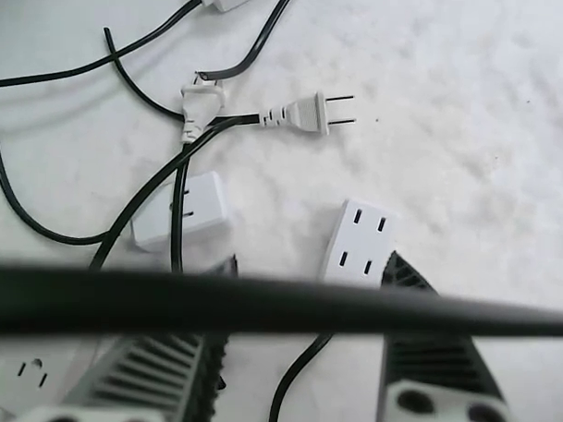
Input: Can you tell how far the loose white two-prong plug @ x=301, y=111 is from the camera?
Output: 19.5 centimeters
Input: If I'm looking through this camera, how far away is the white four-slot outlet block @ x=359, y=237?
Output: 17.9 centimeters
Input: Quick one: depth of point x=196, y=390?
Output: 8.4 centimeters
